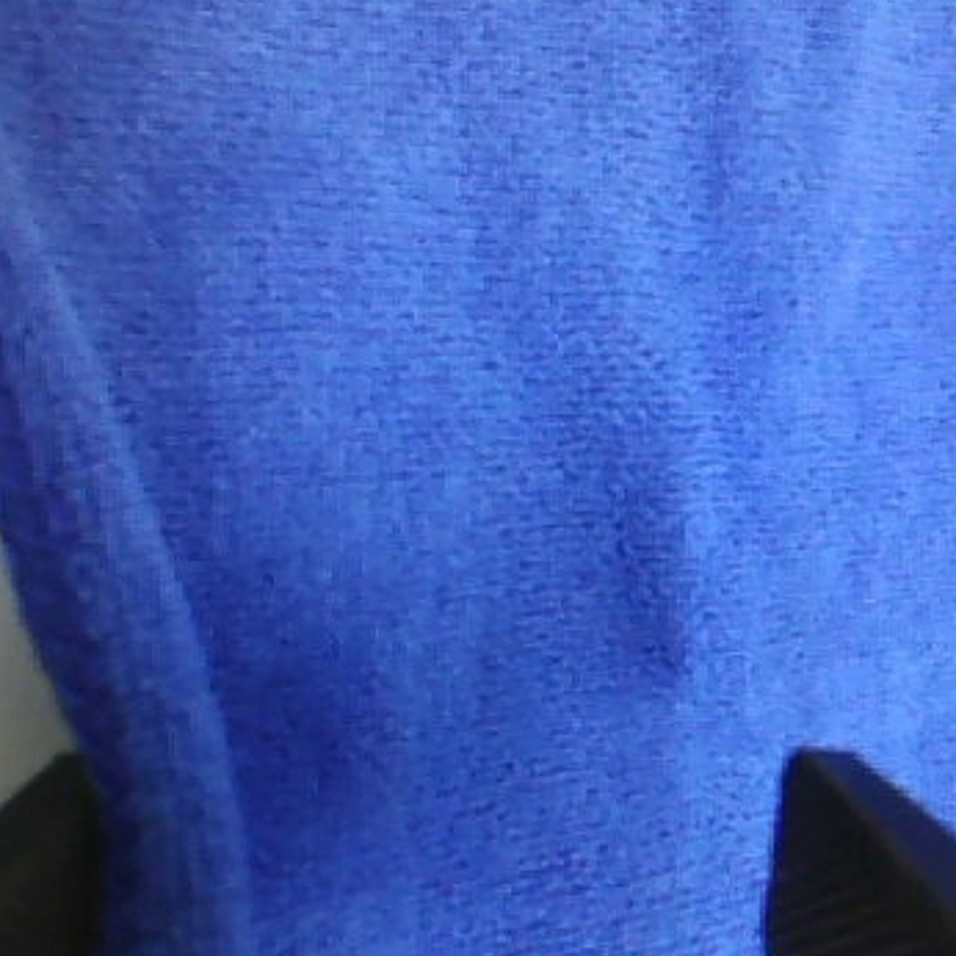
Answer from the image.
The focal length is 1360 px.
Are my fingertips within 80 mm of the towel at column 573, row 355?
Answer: Yes.
